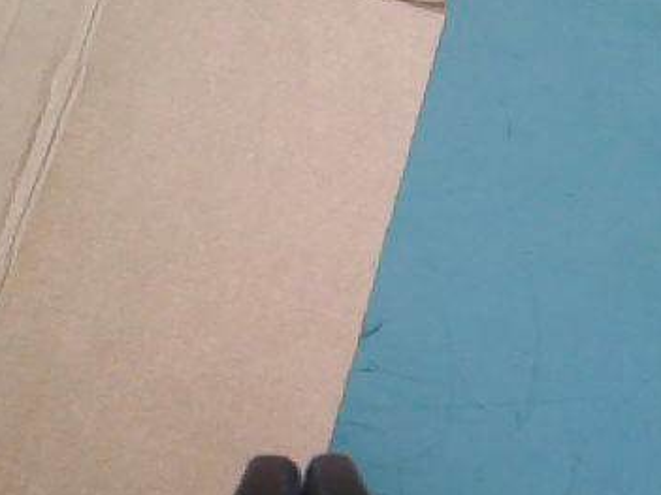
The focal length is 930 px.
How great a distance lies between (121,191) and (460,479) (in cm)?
12.0

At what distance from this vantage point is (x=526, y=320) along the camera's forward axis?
25.5 centimetres

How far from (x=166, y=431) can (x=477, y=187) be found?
109 millimetres

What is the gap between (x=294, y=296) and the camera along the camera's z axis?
25.2 centimetres

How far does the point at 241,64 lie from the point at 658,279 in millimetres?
131

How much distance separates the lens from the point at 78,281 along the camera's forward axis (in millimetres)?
249

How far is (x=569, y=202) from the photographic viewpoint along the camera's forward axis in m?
0.265

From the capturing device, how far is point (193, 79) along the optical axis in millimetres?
267

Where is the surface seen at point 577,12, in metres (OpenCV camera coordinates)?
(0.072, -0.069, 0.281)

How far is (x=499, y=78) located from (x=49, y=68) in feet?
0.424

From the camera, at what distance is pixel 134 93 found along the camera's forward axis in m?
0.265

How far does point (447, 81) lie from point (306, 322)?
0.269 ft

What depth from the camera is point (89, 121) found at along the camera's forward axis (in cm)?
26.2

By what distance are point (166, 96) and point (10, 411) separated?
9.7cm

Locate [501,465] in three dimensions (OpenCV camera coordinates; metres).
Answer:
(0.045, 0.057, 0.244)

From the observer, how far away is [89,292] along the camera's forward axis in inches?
9.79

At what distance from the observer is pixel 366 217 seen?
0.260 meters

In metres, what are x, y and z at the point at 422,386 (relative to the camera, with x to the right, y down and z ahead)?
(0.025, 0.037, 0.248)
